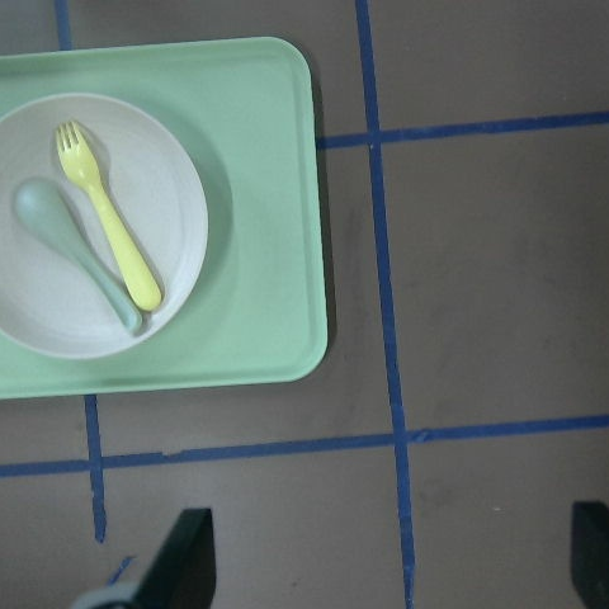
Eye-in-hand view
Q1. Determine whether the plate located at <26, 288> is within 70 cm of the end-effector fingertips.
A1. yes

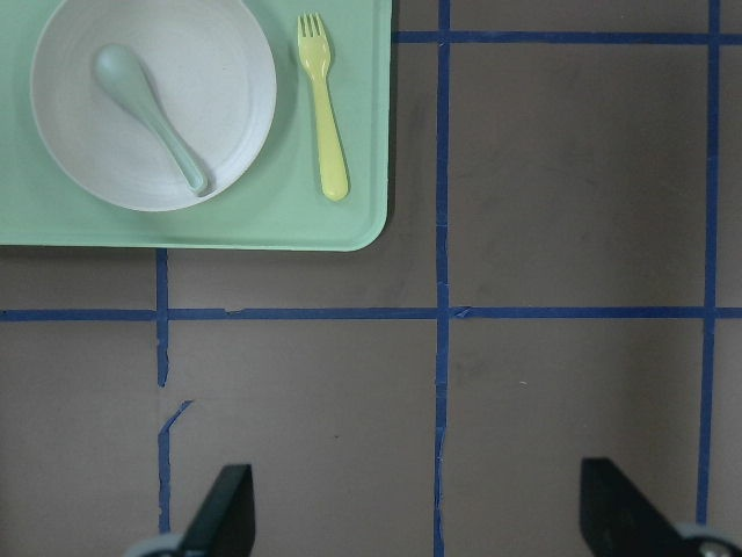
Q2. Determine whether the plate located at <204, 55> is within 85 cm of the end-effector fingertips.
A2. yes

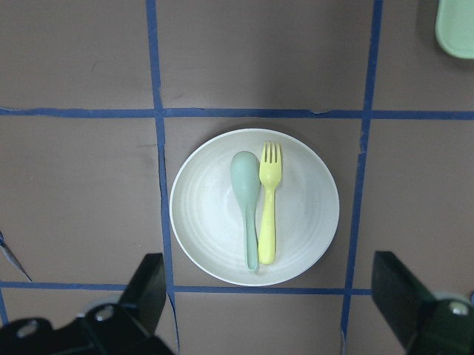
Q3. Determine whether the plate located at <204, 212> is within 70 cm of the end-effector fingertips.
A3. yes

